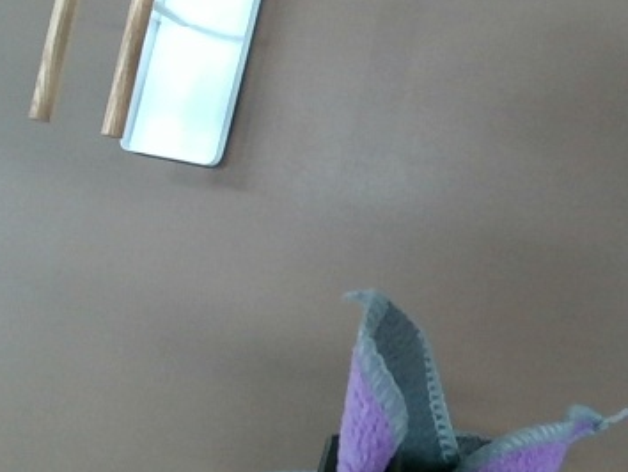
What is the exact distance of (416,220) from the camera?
19.49 inches

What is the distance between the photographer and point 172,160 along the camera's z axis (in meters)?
0.605

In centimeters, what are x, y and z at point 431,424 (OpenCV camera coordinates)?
(3.1, 5.0, 18.0)

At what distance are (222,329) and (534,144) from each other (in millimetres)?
281

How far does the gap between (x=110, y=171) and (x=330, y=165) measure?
21.9cm

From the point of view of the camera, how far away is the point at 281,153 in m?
0.555

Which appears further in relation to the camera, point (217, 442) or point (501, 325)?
point (217, 442)

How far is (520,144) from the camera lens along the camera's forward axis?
1.523ft

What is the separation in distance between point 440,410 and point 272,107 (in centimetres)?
41.6

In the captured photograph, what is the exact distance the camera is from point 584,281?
0.434 metres

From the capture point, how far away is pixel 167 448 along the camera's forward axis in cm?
56.9

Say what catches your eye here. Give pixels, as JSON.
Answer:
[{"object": "rack", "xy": [165, 15]}]

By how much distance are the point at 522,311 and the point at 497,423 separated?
76 millimetres

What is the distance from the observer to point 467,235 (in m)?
0.475

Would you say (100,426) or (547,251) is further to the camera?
(100,426)

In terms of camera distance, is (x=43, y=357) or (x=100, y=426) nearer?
(x=100, y=426)

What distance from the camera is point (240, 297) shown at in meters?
0.556

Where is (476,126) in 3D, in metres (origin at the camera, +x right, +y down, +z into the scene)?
(0.117, -0.078, 0.481)
